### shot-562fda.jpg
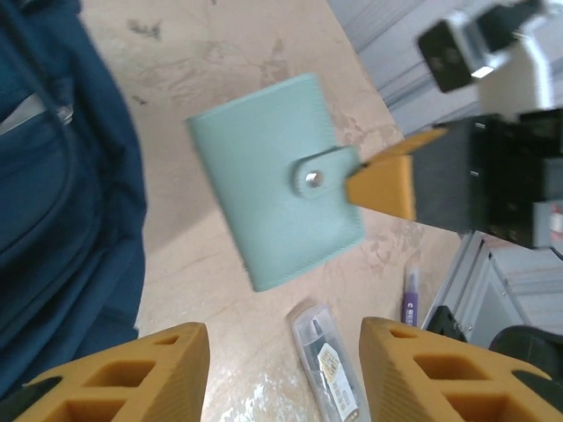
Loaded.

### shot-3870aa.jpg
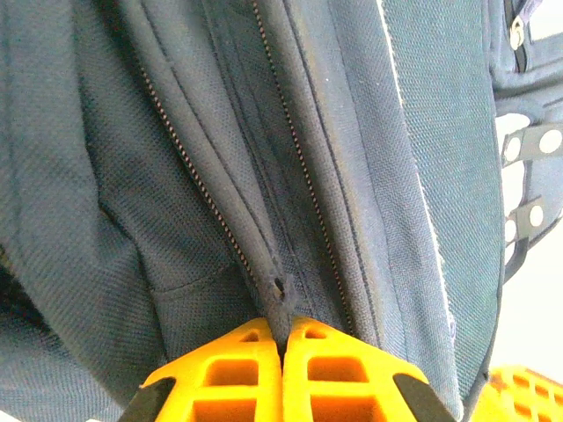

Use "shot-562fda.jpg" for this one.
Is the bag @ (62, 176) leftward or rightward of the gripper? left
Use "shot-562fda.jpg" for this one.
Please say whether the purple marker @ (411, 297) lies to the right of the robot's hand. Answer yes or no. yes
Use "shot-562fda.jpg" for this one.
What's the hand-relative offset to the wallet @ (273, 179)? left by 0.4 centimetres, up by 0.5 centimetres and forward by 10.3 centimetres
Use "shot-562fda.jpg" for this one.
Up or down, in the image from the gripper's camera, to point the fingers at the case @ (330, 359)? down
